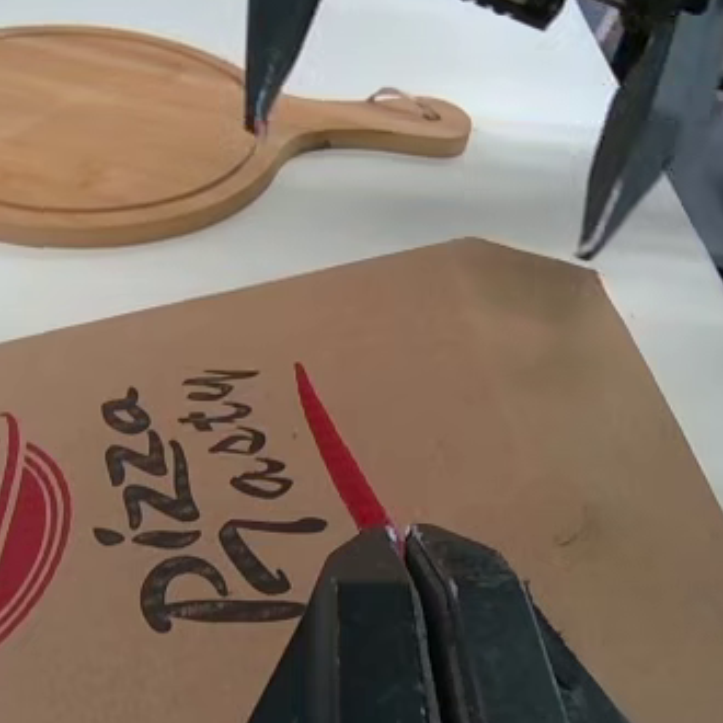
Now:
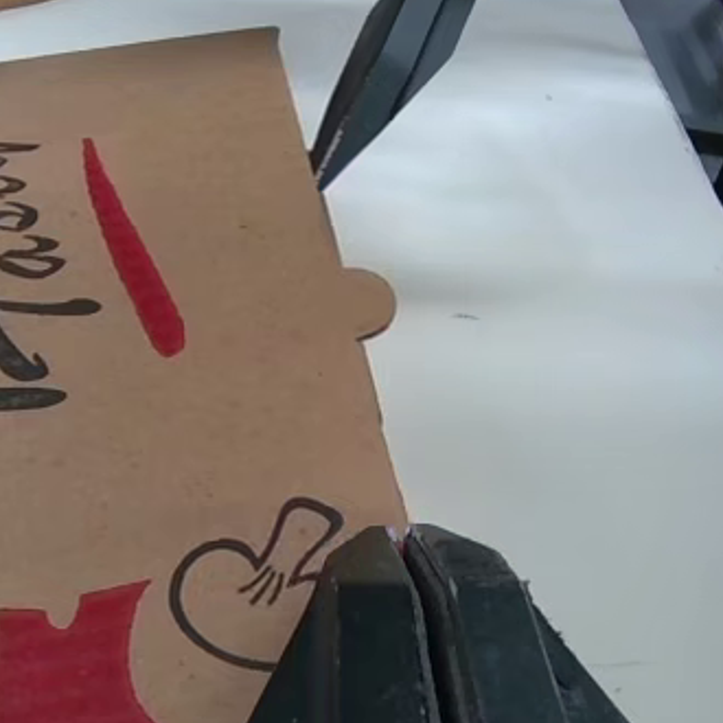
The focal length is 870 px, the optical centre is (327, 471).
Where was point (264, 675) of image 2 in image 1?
out of view
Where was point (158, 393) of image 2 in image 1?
hidden
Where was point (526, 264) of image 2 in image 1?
hidden
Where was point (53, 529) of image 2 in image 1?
out of view
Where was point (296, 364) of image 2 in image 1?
hidden
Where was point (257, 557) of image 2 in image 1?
out of view
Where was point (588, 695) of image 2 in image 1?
on the gripper
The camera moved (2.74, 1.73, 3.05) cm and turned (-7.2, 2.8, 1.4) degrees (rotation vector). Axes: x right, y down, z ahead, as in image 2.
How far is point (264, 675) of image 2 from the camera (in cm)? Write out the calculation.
Same point in image 1: out of view, so can't triangulate
Estimated depth ~ 9.8 cm
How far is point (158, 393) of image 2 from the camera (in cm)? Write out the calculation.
Same point in image 1: hidden, so can't triangulate
Estimated depth ~ 12.3 cm
